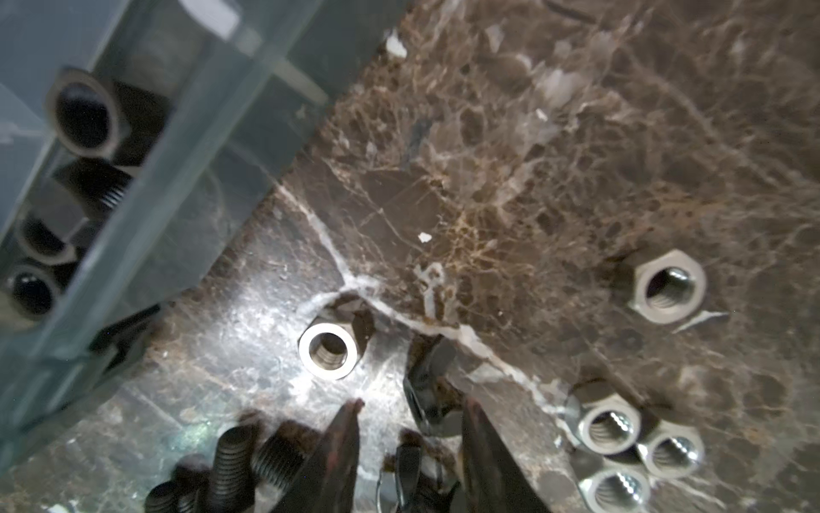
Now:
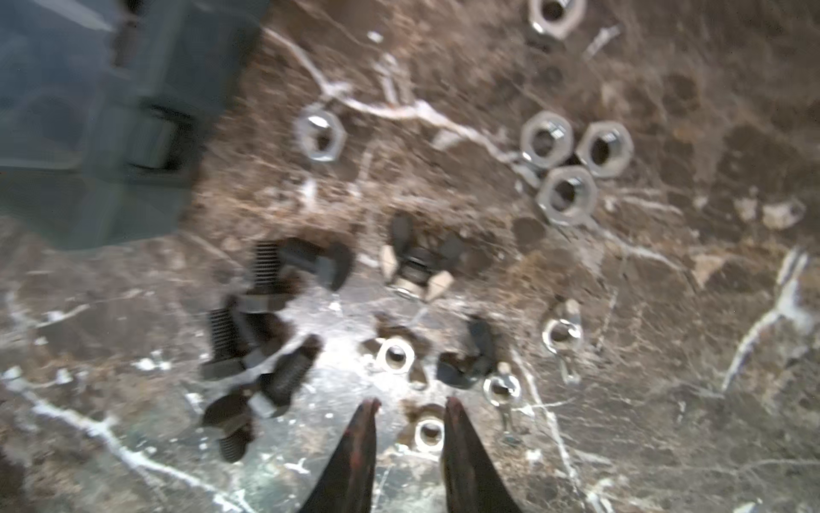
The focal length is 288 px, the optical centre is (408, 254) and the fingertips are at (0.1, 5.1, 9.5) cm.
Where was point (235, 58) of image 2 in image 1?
[237, 218]
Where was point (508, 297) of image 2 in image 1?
out of view
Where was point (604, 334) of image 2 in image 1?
out of view
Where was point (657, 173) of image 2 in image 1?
[713, 465]
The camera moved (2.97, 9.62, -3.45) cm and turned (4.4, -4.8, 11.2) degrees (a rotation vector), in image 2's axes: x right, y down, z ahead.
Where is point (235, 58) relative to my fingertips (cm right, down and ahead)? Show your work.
In image 1: (237, 218)
Lens distortion: small
With the camera's turn undone = (237, 218) rotated by (-4.4, 4.8, -11.2) degrees = (267, 271)
Shift in y = 271 - 58 = 213 px
Pixels from centre = 271 - 254 = 17 px
Depth = (focal length · move down - pixels from centre · move ahead) / shift = (288 · 9.62 - 17 · (-3.45)) / 213 = (2770.56 - (-58.65)) / 213 = 2829.21 / 213 = 13.3 cm
Right of the camera ≈ -8.0 cm
Down from the camera ≈ -8.4 cm
Offset = (right, down, depth) - fingertips = (-8.0, -8.4, 13.3) - (0.1, 5.1, 9.5) = (-8.1, -13.5, 3.8) cm
Between the fingers? no
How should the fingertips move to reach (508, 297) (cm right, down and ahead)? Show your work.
In image 1: out of view, so can't triangulate
Depth ≈ 14.9 cm
Right of the camera = (x - centre x) · depth / focal length = (508 - 408) · 14.9 / 288 = 5.2 cm
Down from the camera = (y - centre y) · depth / focal length = (297 - 254) · 14.9 / 288 = 2.2 cm
Offset = (right, down, depth) - fingertips = (5.2, 2.2, 14.9) - (0.1, 5.1, 9.5) = (5.1, -2.9, 5.4) cm
Between the fingers? no
